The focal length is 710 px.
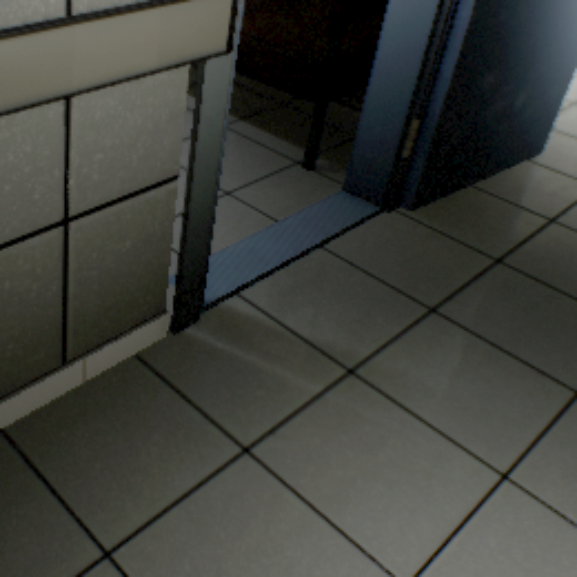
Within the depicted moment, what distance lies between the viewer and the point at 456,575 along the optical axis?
193cm

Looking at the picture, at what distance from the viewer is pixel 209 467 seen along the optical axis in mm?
2005

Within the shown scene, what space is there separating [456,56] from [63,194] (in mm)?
1769

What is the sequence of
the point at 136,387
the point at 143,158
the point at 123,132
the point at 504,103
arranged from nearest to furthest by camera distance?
1. the point at 123,132
2. the point at 143,158
3. the point at 136,387
4. the point at 504,103

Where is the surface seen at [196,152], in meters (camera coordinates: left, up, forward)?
(0.27, 0.39, 1.98)

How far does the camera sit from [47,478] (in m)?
1.85

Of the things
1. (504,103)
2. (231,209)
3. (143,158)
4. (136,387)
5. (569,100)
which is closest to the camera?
(143,158)

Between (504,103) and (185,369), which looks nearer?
(185,369)

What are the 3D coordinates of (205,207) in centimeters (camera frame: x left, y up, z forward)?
(26, 25, 215)

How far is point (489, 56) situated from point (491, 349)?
119 centimetres

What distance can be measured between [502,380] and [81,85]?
169 cm

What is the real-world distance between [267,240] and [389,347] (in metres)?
0.65

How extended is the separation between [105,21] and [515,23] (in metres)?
2.07

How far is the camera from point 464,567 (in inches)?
77.1

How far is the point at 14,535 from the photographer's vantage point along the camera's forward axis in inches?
67.2

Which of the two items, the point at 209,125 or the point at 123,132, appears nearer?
the point at 123,132

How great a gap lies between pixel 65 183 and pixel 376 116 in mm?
1712

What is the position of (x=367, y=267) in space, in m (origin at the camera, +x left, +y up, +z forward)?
(-0.27, 0.10, 2.91)

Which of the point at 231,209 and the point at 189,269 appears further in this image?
the point at 231,209

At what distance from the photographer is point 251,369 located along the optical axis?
2.33 metres

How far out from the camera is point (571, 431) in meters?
2.42

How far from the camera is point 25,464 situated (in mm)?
1866

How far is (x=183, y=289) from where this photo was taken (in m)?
2.29
